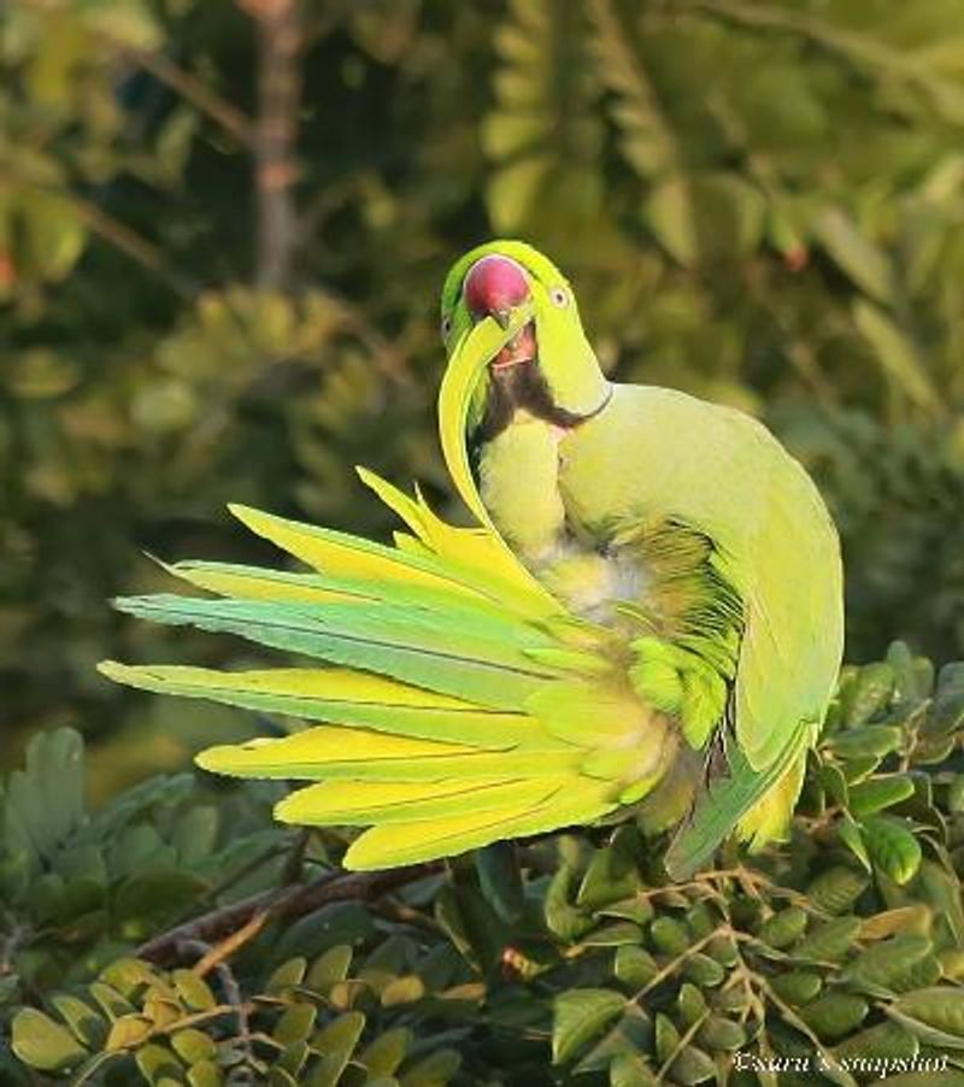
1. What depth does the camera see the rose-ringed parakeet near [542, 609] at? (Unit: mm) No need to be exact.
1015 millimetres
